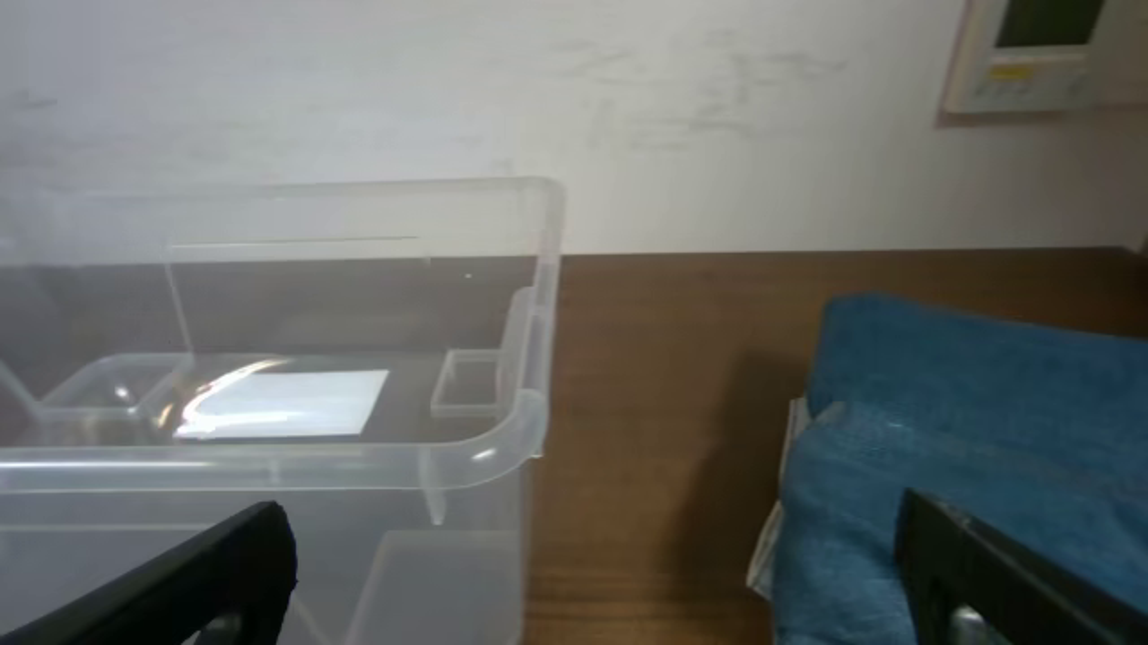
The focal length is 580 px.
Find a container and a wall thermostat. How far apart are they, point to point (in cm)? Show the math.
Container: pixel (277, 343), depth ≈ 45.2 cm
Wall thermostat: pixel (1026, 45), depth ≈ 50.3 cm
Offset across the image ≈ 67.8 cm
Depth offset = 50.3 - 45.2 = 5.1 cm
Straight-line distance = sqrt(offset across the image^2 + depth offset^2) = sqrt(67.8^2 + 5.1^2) = 68.0 cm
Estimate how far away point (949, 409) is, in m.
0.257
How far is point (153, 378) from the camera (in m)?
0.432
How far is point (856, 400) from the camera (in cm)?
26.6
